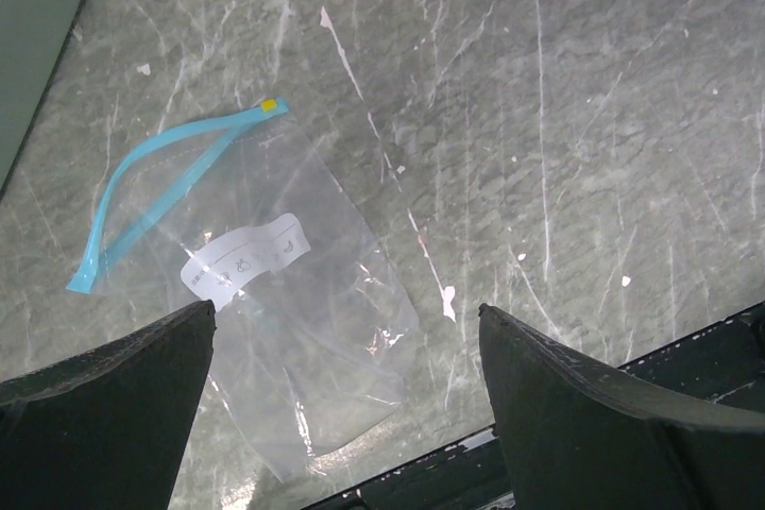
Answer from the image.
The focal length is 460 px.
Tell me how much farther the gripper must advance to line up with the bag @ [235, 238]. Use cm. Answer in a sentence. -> The approach depth from the fingertips to the bag is about 13.3 cm.
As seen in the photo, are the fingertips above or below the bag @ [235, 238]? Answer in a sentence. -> In the photo, the fingertips are below the bag @ [235, 238].
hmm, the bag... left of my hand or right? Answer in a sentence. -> In this image, the bag sits on the gripper's left.
